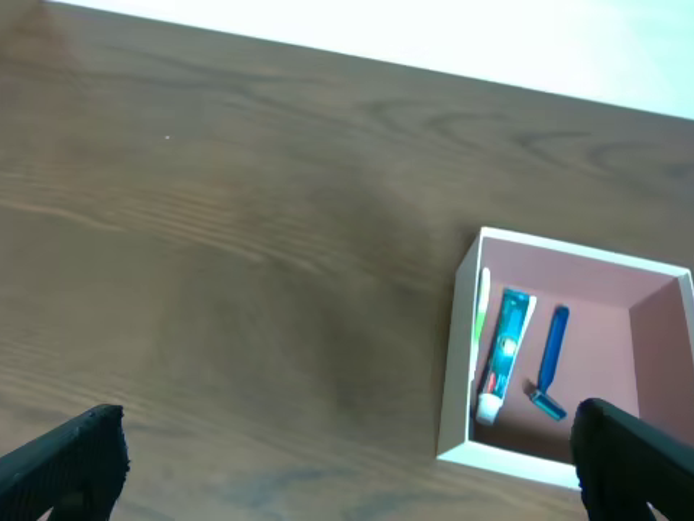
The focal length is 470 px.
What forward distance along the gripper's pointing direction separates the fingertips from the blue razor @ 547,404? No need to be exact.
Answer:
0.26 m
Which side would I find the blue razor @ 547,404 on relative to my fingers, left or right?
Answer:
Right
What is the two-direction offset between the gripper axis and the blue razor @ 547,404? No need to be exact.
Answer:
0.19 m to the right; 0.24 m down
